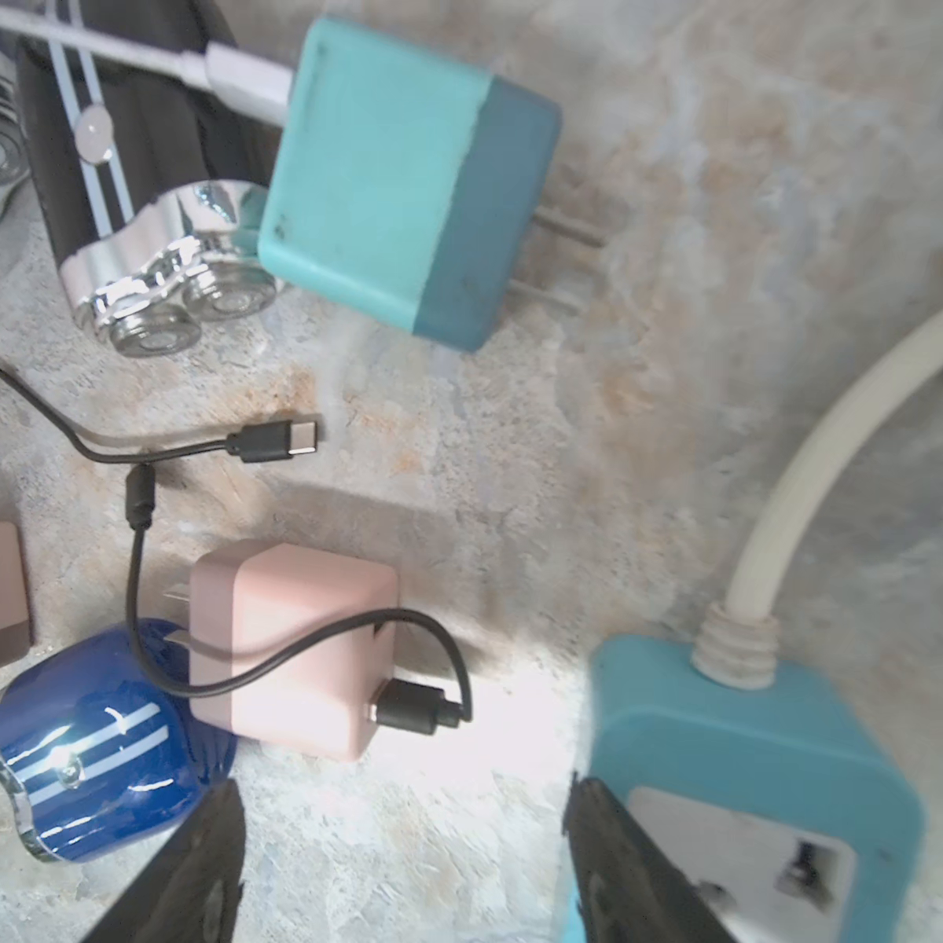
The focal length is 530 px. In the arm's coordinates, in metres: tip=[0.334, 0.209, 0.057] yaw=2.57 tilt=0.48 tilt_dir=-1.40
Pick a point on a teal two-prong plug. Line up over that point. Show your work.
Teal two-prong plug: pixel (414, 155)
Going straight down, the gripper lands at: (450, 720)
Gap right in the picture ≈ -0.002 m
Gap up in the picture ≈ 0.105 m
Picture right, in the arm's axes = (cos(yaw), sin(yaw)) = (cos(2.57), sin(2.57)) = (-0.841, 0.541)
Picture up, in the arm's axes = (-sin(yaw), cos(yaw)) = (-0.541, -0.841)
Move = gap right × picture right + gap up × picture up = -0.002 × (-0.841, 0.541) + 0.105 × (-0.541, -0.841) = (-0.055, -0.089) m
Goal = tip + move = (0.334, 0.209) + (-0.055, -0.089) = (0.279, 0.120) m
Distance to move = √((-0.055)² + (-0.089)²) = 0.105 m
Lined up before moving (within 0.02 m)? 0.105 ≥ 0.02, so no
